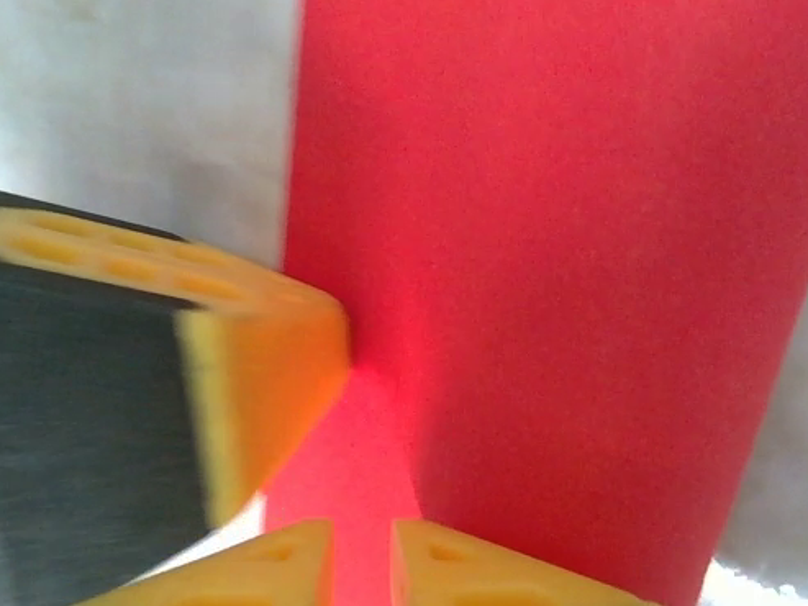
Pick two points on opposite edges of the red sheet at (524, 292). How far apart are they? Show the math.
Real span: about 8.1 cm
Edge pixels: (292, 276), (799, 311)
Apparent span = sqrt((799 - 292)^2 + (311 - 276)^2) = 508 px
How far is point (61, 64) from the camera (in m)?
0.150
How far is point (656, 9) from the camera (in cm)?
8.2
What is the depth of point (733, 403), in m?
0.086
